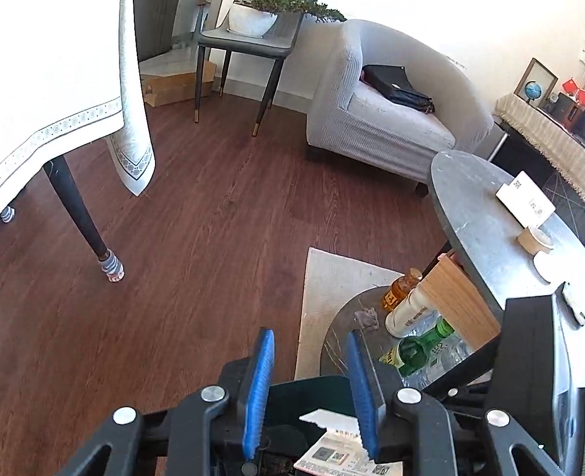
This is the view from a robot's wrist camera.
Now determine: the point at (515, 402) or the point at (348, 237), which is farther from the camera? Tell me briefly.
Looks like the point at (348, 237).
Give me the depth of the point at (75, 265). Use cm. Tell me briefly.
66.3 cm or so.
I want to know how far the point at (407, 101) is from the camera. Use cm. Tell me briefly.
115.9 cm or so.
